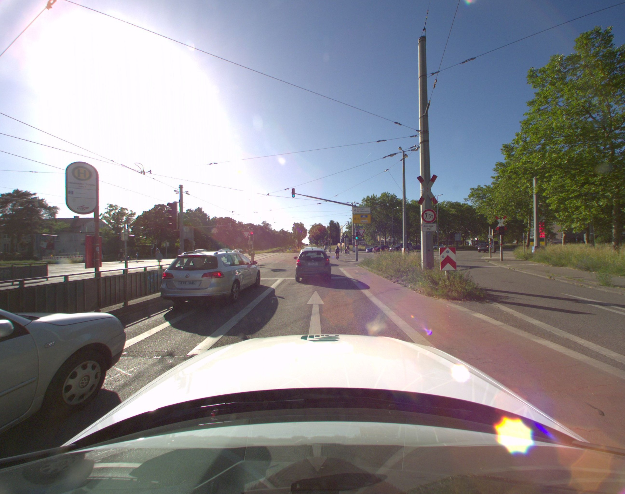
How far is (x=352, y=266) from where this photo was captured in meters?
18.7

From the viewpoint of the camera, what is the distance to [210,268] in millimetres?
6044

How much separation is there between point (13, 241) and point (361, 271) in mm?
92852

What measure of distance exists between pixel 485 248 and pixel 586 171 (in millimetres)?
28859

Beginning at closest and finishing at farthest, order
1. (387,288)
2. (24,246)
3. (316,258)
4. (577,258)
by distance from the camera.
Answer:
(387,288), (316,258), (577,258), (24,246)

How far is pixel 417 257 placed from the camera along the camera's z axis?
12784mm

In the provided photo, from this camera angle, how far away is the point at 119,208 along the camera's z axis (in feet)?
197

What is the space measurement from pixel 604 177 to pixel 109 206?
269ft

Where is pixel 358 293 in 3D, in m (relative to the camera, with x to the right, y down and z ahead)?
(1.40, 1.57, 7.84)

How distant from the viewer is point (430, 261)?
7835 mm

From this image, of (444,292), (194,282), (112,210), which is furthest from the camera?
(112,210)

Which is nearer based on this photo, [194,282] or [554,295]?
[194,282]

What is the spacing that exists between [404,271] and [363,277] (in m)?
2.05

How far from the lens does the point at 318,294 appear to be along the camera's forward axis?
781 cm

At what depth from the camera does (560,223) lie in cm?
1755

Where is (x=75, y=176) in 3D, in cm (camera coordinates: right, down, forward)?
(-554, -157, 536)

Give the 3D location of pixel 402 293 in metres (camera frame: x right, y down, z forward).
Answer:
(2.86, 1.58, 7.86)

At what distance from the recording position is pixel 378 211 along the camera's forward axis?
236 ft

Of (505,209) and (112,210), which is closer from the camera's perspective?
(505,209)

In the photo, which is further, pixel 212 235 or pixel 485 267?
pixel 212 235

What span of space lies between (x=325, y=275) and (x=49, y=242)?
63.5 meters

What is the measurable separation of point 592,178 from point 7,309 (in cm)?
2696

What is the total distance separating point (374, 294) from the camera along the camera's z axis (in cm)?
770
